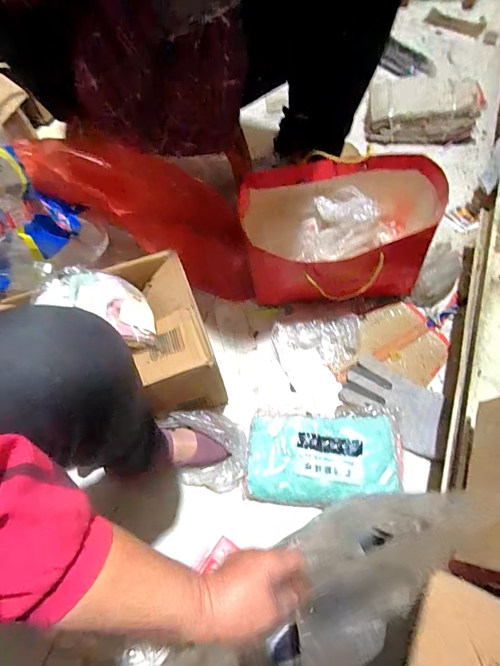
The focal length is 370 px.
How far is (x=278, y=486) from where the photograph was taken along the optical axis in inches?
23.39

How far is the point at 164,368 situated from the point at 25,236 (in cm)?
31.5

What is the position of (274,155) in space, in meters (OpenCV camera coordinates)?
(0.064, -0.471, 0.965)

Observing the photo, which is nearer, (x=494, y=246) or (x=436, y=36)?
(x=494, y=246)

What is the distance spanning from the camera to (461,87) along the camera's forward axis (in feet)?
2.68

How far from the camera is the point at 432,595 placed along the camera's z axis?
320mm

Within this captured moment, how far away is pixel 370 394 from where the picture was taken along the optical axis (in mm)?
664

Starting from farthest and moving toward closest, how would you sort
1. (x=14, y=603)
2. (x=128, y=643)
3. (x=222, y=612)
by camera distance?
(x=128, y=643) > (x=222, y=612) > (x=14, y=603)

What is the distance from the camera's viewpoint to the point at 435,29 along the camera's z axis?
1.08m

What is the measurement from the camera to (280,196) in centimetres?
69.9

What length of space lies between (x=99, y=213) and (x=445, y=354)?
71.9 centimetres

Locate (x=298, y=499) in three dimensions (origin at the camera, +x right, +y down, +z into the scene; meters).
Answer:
(0.078, 0.271, 0.593)

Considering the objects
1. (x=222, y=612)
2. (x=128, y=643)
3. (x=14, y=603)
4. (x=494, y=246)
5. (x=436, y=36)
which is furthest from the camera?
(x=436, y=36)

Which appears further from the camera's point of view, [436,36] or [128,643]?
[436,36]

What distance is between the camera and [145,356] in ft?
1.76

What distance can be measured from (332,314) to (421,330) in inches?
6.97

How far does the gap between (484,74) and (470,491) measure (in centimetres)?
125.9

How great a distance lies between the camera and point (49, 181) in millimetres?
629

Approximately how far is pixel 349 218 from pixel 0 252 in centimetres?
58.0

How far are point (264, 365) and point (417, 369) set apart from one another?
291 millimetres

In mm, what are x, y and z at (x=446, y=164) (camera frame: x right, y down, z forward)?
(478, -411, 888)

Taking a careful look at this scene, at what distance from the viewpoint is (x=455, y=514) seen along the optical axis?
36.3 cm

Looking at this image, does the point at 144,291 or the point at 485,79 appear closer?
the point at 144,291
